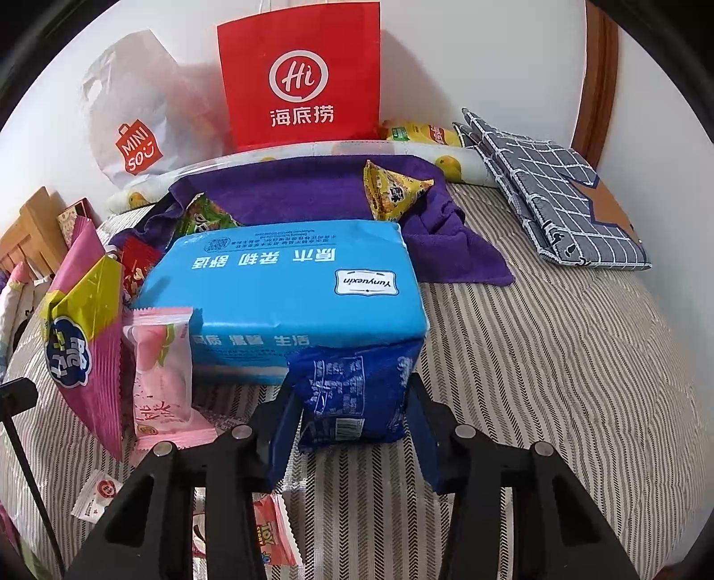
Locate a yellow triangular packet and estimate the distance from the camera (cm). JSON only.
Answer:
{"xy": [393, 191], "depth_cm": 22.5}

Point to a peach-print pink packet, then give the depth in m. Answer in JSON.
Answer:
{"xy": [163, 374], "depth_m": 0.098}

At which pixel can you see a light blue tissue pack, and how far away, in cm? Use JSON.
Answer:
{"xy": [285, 290], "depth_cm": 11.9}

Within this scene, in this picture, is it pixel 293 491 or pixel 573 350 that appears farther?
pixel 573 350

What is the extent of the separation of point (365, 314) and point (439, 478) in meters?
0.07

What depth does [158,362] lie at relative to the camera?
0.10 m

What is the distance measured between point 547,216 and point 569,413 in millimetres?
200

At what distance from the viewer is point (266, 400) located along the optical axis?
0.15 m

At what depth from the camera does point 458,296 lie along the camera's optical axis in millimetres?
198

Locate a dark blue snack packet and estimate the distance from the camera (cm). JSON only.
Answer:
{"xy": [354, 394], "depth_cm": 10.2}

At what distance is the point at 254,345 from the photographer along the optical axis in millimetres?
116

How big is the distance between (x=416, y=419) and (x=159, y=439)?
12.4 cm

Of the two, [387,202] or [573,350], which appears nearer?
[573,350]

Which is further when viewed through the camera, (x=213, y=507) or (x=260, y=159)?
(x=260, y=159)

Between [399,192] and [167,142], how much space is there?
0.37m

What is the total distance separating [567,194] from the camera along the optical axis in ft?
0.92

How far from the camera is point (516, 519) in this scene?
2.00 inches

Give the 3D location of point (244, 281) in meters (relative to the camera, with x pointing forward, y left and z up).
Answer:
(0.122, 0.051, 0.014)

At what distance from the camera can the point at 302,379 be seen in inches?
3.95

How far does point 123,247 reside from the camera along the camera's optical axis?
0.13 metres

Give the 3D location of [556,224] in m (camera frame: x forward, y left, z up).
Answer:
(0.219, -0.213, 0.090)
